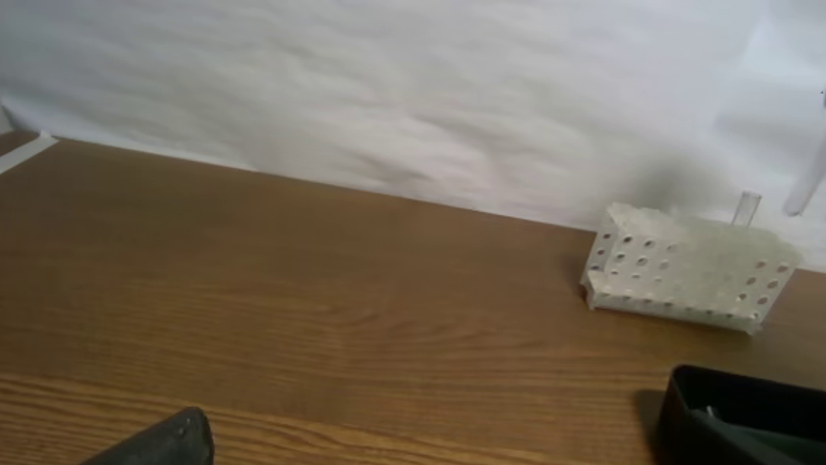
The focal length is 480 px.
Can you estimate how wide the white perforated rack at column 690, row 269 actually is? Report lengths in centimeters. 10.2 cm or so.
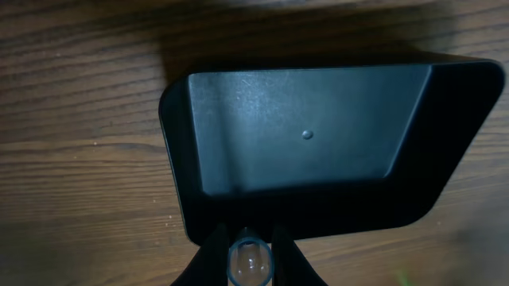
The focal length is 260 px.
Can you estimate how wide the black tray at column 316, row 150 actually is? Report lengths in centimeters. 11.8 cm or so.
